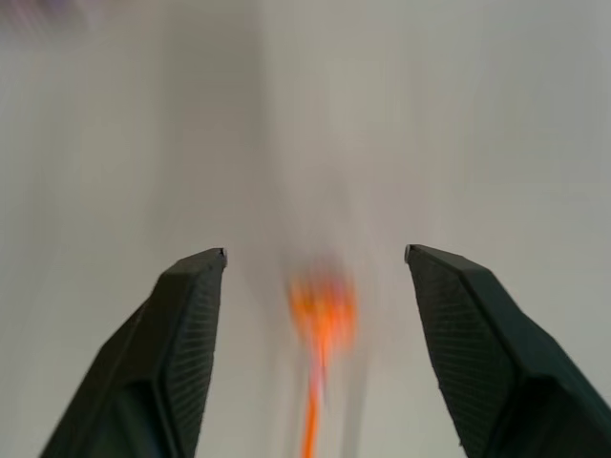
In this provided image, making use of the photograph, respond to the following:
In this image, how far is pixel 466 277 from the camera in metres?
0.073

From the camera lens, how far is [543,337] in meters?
0.062

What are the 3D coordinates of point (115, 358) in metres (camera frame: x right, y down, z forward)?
(-0.031, 0.021, 0.062)

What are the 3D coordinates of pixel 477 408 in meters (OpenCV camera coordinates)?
(0.032, 0.032, 0.067)

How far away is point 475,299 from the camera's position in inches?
2.68

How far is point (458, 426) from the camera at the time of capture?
0.241 feet

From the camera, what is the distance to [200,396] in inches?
2.93

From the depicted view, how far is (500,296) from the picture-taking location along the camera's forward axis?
69 millimetres

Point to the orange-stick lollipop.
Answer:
[324,309]

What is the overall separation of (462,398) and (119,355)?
0.206ft

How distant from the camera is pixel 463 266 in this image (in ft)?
0.252

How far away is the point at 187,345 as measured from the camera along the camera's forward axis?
0.067 m

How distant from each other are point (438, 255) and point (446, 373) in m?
0.027
